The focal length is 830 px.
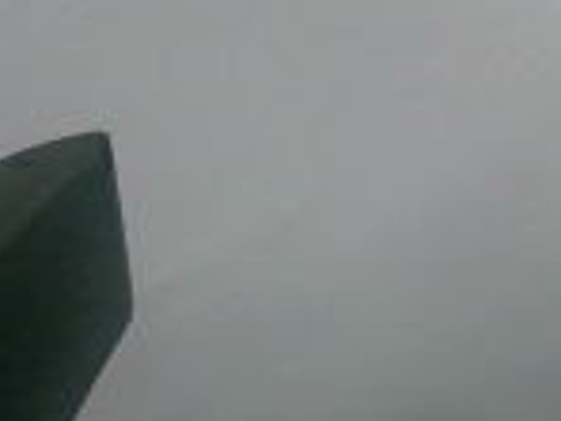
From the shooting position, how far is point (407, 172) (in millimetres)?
160

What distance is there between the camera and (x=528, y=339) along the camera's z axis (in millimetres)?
133

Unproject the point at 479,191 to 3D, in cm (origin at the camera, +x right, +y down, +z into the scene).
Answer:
(3.8, -0.4, 15.4)

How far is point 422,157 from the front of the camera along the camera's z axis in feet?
0.531

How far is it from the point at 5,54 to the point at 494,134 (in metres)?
0.116

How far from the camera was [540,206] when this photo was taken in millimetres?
149

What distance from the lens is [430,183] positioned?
0.516ft

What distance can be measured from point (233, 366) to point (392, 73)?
7.5 centimetres

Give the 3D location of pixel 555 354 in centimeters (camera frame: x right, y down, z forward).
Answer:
(4.5, 2.4, 13.0)

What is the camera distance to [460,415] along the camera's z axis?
0.417ft

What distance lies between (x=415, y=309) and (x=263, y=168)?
0.045 m

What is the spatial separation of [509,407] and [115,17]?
134 millimetres

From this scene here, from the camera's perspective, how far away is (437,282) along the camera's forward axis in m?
0.143

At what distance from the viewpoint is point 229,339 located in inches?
5.66

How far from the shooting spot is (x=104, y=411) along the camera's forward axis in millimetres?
140

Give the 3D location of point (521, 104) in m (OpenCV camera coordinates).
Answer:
(0.050, -0.022, 0.166)

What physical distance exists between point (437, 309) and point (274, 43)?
0.080m
